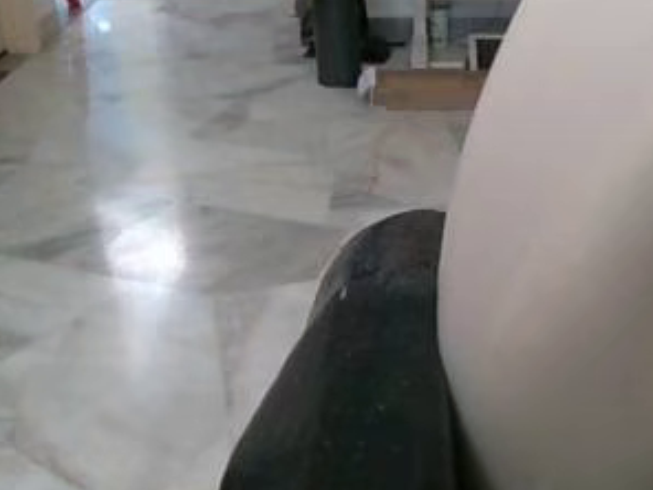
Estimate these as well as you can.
Relative to the camera, pixel column 526, row 469 sits at a depth of 2.4 inches.
Pixel column 621, row 464 lies at roughly 2.3 inches from the camera.
The Euclidean distance from pixel column 526, row 469 to pixel column 515, row 438 measures 0.1 inches.
Pixel column 25, row 442 appears at a camera distance of 50.5 inches.
